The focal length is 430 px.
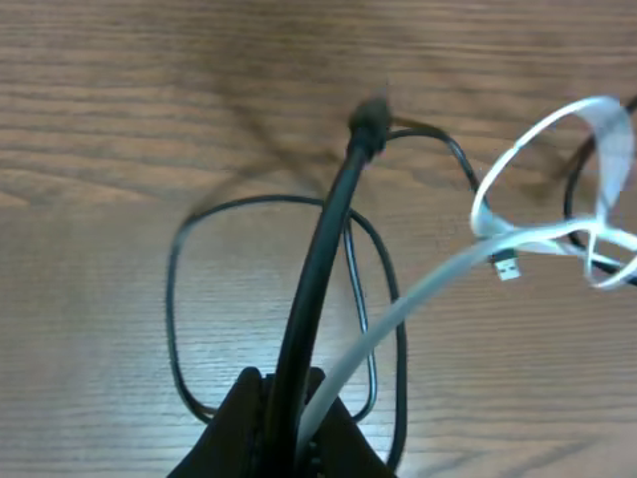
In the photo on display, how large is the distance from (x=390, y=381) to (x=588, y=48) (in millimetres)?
260

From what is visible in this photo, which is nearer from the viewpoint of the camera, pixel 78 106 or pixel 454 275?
pixel 78 106

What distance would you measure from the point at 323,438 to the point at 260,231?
0.213 meters

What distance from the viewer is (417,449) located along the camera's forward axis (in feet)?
0.966

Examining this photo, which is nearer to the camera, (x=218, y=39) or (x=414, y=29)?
(x=218, y=39)

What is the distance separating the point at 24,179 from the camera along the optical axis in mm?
247

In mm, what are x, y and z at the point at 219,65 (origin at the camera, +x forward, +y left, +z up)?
(264, 62, 108)

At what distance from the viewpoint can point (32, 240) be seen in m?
0.249

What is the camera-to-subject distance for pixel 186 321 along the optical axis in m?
0.266

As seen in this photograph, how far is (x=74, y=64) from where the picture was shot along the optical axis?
0.819ft

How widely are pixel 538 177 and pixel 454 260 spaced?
81 mm

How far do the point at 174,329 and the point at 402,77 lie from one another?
0.218 meters

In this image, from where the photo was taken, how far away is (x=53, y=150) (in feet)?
0.817

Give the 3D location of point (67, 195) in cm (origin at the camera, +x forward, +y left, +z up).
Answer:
(25.1, 15.4, 2.6)

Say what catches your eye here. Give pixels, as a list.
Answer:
- white cable (439, 284)
- black cable (323, 239)

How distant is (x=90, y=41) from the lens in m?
0.251

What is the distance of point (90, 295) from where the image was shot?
256mm

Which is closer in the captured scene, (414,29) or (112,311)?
(112,311)
